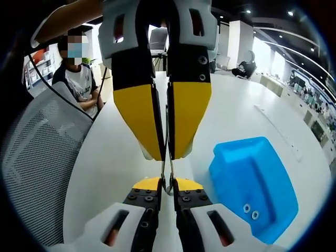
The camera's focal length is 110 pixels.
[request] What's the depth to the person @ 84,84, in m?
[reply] approx. 0.567 m
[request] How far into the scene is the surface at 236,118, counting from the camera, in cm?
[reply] approx. 27.8 cm
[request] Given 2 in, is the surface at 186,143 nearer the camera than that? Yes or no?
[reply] no
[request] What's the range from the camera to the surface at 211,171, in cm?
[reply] approx. 15.4 cm
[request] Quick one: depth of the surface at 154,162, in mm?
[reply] approx. 178 mm
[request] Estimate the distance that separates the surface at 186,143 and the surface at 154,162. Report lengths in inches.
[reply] approx. 5.0 in
